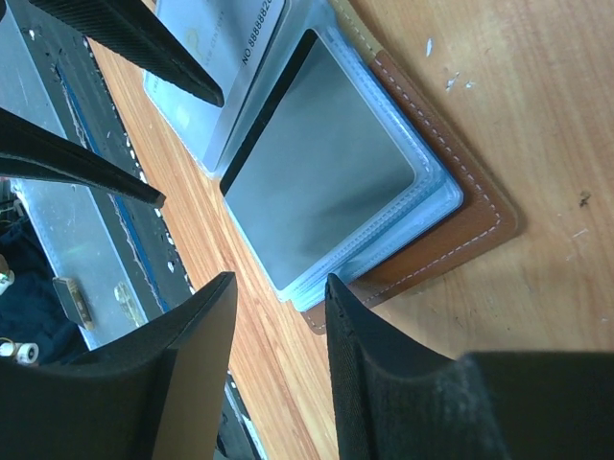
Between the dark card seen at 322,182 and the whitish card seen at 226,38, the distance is 6.0 cm.
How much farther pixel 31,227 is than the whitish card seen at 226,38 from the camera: 79.0 cm.
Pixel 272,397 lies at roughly 24.3 cm from the camera.
